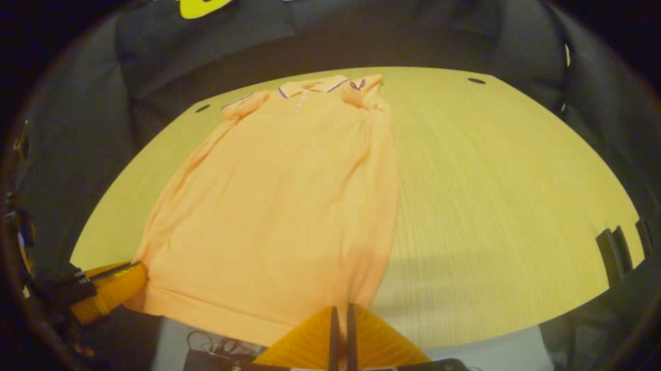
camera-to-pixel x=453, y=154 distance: 24.3 cm
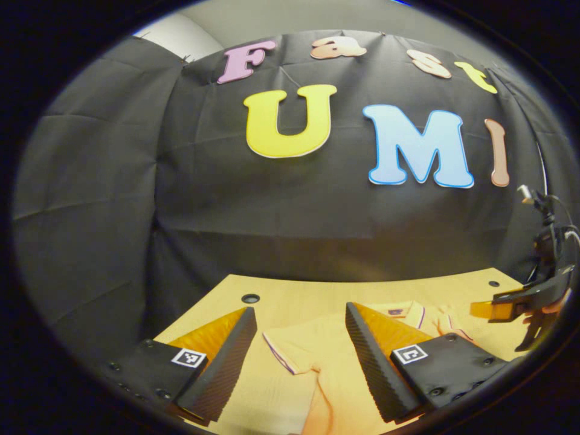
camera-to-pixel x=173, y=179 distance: 77.1 cm
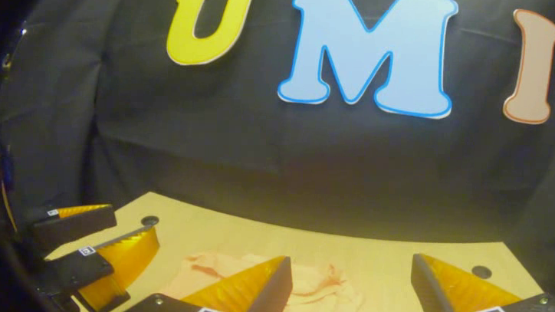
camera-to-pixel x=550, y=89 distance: 25.2 cm
